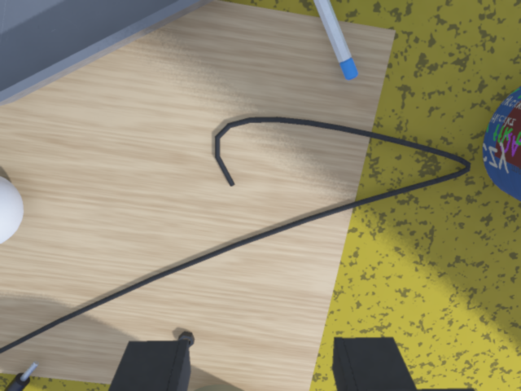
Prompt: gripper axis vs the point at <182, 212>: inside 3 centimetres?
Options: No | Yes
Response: No

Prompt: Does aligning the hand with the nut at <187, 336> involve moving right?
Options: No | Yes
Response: No

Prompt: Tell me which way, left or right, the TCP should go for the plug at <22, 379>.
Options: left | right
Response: left

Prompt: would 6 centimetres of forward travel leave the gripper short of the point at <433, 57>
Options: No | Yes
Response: Yes

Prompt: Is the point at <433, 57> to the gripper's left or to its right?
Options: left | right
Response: right

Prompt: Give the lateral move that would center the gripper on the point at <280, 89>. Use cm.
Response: Right: 1.2 centimetres.

